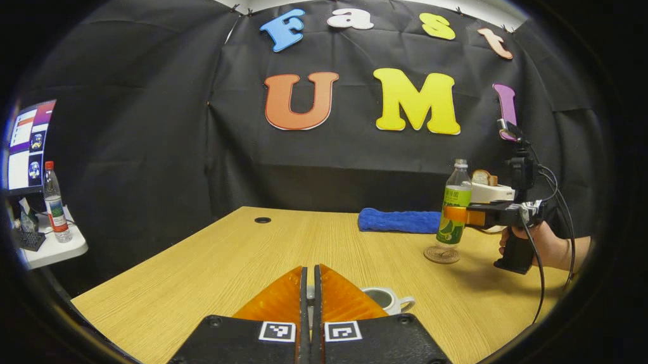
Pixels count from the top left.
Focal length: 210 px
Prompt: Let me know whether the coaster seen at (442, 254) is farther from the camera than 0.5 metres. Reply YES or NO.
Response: NO.

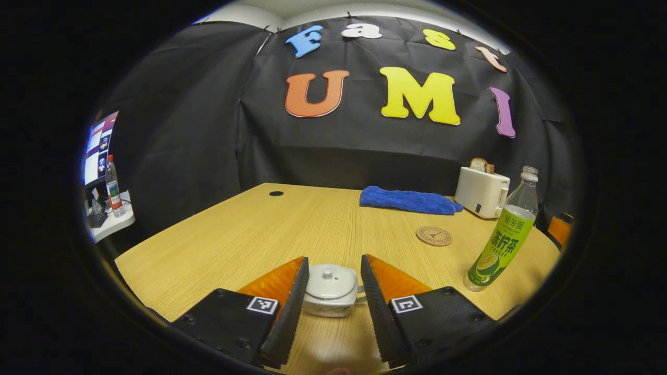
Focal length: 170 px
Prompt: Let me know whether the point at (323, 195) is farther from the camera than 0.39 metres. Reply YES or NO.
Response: YES.

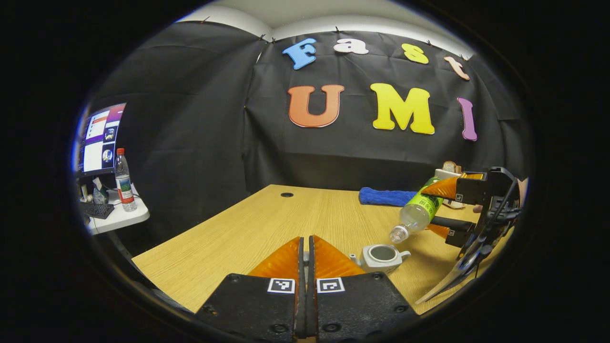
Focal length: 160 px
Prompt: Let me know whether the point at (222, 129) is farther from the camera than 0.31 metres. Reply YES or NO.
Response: YES.

